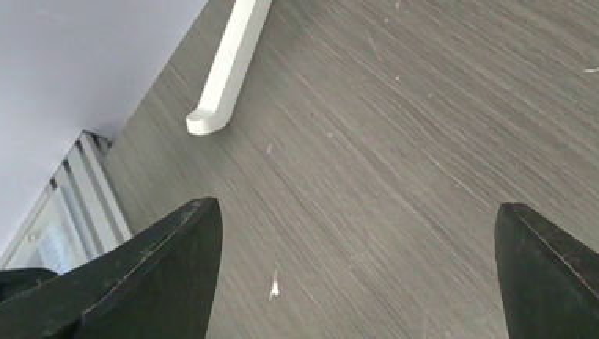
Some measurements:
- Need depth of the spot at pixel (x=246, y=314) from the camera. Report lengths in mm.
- 559 mm.
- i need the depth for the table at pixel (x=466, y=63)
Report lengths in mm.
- 469 mm.
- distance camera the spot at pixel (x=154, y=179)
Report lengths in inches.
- 27.9 in.
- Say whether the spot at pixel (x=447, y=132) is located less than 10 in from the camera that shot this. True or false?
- False.
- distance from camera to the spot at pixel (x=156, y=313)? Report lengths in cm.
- 10.8 cm.
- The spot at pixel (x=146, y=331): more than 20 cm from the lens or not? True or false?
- False.
